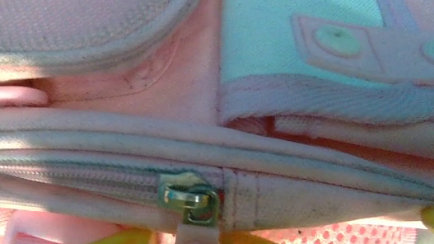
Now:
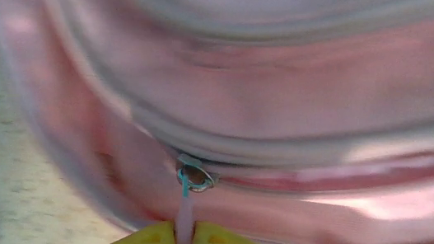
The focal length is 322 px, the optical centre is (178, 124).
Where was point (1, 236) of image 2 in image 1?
out of view
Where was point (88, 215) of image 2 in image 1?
out of view
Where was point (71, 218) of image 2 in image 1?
out of view
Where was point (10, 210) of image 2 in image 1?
out of view
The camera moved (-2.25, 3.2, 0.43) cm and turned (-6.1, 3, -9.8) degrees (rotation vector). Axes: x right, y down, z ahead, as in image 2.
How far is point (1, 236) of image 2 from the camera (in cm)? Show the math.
In image 1: out of view, so can't triangulate
Depth by eye: about 15.3 cm
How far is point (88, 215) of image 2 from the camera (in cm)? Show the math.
In image 1: out of view, so can't triangulate
Depth by eye: about 16.1 cm
